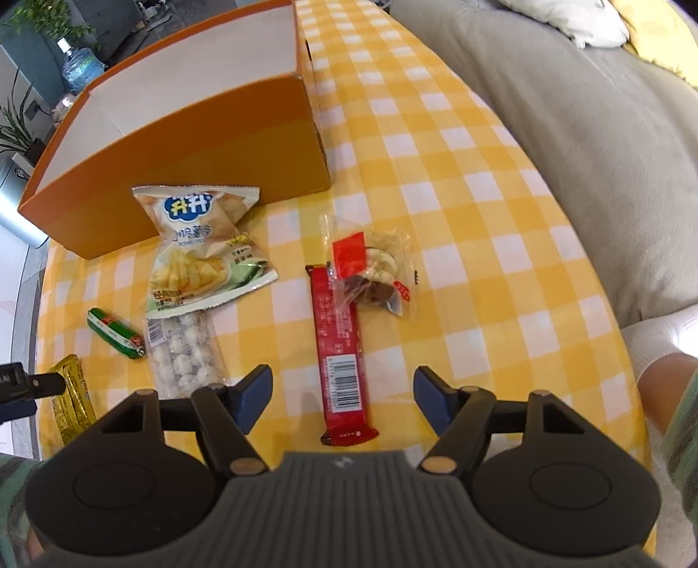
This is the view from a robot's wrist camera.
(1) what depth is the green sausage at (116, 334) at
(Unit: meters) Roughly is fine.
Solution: It's 0.22 meters away.
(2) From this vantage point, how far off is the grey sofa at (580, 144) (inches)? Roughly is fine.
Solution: Looks like 12 inches.
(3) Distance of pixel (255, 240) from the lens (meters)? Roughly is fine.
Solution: I'd say 0.25 meters.
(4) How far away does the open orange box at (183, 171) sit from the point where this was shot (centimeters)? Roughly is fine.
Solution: Roughly 21 centimeters.
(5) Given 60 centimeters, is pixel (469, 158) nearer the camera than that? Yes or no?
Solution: yes
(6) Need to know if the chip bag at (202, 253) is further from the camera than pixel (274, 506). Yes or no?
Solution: yes
